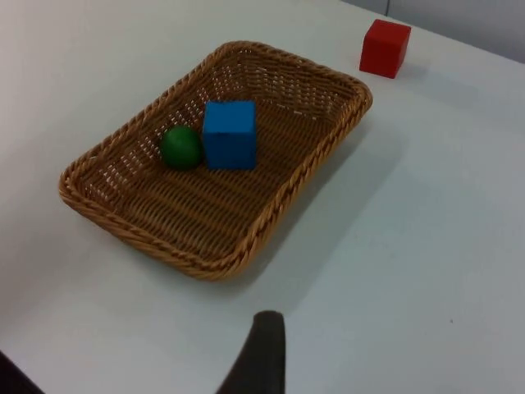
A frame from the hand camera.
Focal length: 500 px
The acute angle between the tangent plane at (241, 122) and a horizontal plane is 1 deg.
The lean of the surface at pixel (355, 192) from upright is 90 deg.
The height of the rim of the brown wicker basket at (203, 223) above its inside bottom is 5.2 centimetres.
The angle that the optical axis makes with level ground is 48 deg.
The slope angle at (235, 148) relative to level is 87 deg.
